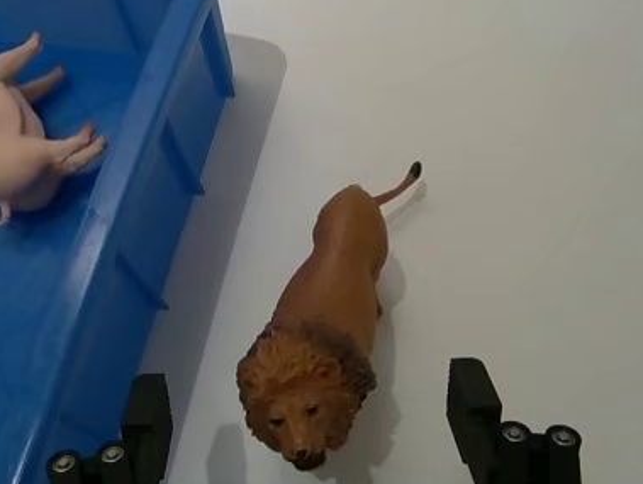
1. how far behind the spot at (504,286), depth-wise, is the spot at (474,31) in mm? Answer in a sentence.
The spot at (474,31) is 50 millimeters farther back.
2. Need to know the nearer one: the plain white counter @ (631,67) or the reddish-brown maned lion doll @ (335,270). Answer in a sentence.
The closer one is the reddish-brown maned lion doll.
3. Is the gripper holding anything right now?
No, its jaws are open and nothing is clearly held between them.
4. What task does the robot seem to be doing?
It seems to be sorting toy animals, perhaps by moving them into or out of a bin.
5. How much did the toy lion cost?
Can't tell from the photo.
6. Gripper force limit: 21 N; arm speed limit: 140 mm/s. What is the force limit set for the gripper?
The gripper force limit is 21 N.
